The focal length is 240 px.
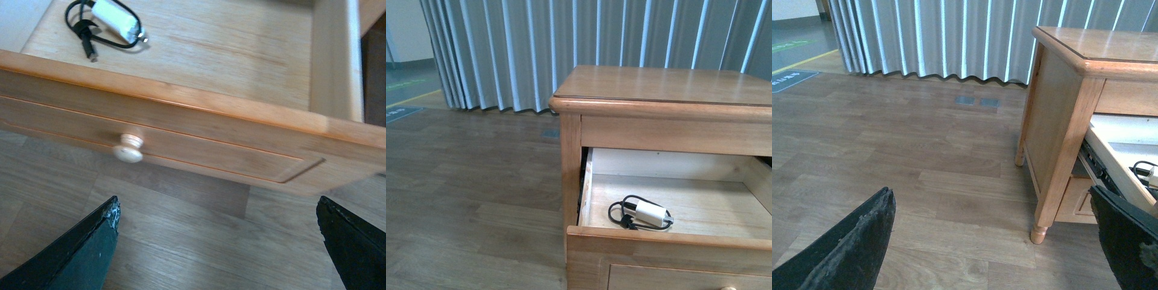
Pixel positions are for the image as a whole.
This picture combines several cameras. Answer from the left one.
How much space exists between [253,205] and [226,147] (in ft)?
1.216

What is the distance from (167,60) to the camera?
28.0 centimetres

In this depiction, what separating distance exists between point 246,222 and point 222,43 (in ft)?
1.187

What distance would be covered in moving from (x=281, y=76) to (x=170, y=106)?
0.606ft

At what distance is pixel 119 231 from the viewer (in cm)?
49.1

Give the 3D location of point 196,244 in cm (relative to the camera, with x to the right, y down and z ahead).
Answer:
(0.6, 19.7, 48.5)

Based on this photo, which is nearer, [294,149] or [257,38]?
[294,149]

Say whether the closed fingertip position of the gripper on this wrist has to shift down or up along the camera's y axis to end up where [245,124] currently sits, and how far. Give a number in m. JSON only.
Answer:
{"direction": "up", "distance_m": 0.037}

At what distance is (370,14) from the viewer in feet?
0.883

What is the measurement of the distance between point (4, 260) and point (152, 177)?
1.073ft

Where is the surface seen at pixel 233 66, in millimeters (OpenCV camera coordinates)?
(47, -95, 280)

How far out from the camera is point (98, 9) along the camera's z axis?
264 mm

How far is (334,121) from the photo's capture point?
0.138 m

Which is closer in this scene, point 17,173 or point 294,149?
point 294,149

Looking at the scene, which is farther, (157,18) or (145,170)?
(145,170)

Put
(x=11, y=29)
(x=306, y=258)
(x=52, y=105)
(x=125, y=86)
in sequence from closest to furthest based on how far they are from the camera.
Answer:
(x=125, y=86)
(x=52, y=105)
(x=11, y=29)
(x=306, y=258)

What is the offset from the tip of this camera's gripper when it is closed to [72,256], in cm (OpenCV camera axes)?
(-4.2, 0.8, -3.4)

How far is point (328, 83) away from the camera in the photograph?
0.228 meters

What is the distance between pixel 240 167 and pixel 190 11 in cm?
21.9

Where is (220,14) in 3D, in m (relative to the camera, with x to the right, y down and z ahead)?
(0.035, -0.172, 0.307)

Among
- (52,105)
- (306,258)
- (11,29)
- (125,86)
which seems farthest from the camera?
(306,258)

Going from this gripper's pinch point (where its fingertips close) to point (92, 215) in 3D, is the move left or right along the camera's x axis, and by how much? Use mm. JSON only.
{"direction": "left", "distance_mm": 43}

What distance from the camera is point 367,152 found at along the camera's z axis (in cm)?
14.3

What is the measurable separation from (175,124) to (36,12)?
253 millimetres

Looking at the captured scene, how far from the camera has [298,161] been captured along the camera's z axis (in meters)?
0.177

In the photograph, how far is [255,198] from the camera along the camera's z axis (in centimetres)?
52.2

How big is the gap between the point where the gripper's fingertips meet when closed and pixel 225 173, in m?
0.145
